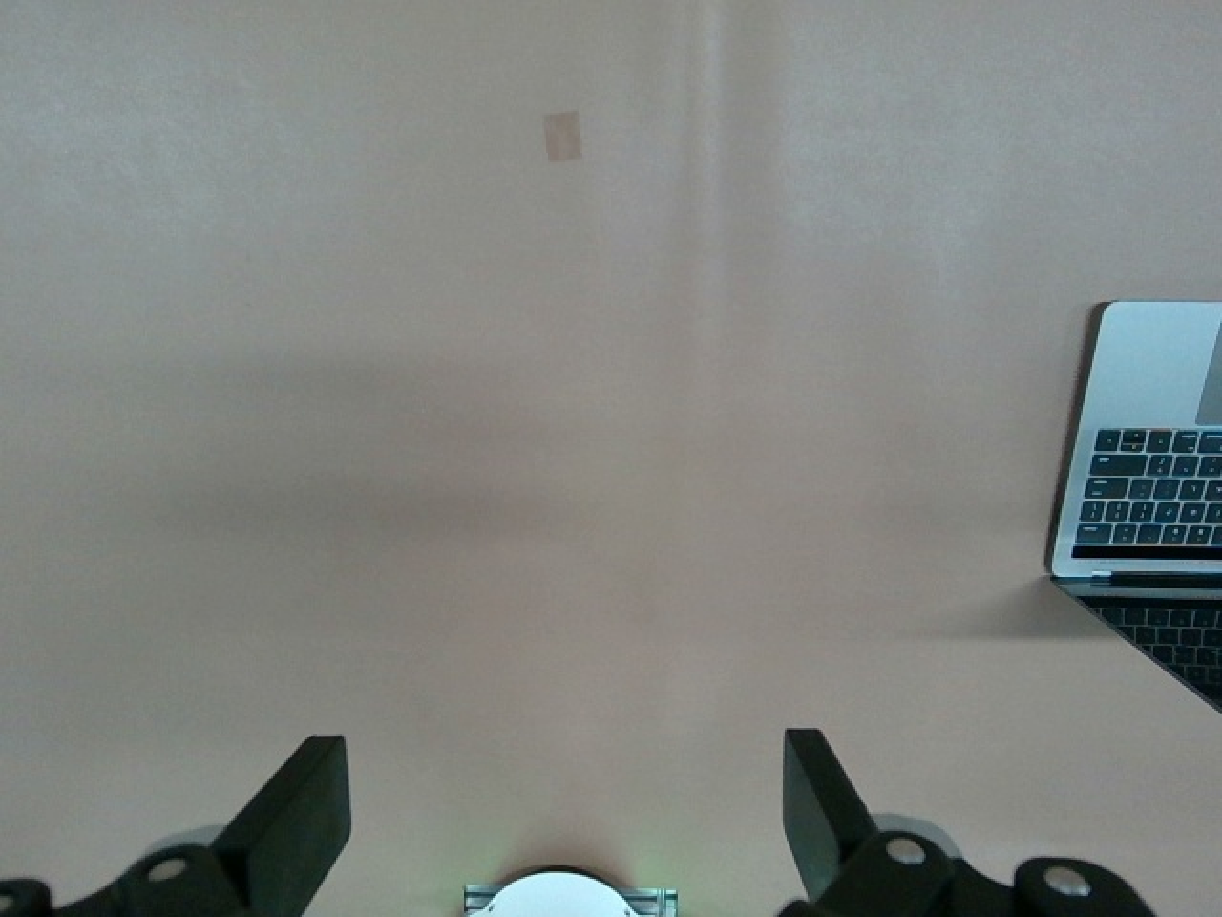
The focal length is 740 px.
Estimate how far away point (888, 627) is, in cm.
58.8
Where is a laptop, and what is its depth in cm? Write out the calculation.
Location: (1135, 553)
Opposite edges: (1135, 300), (1135, 644)
Span in the image = 644 - 300 = 344 px
Physical span ≈ 23.9 cm
Depth = focal length × physical span / span in the image = 740 × 23.9 / 344 = 51.4 cm
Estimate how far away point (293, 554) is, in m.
0.573
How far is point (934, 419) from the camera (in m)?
0.536
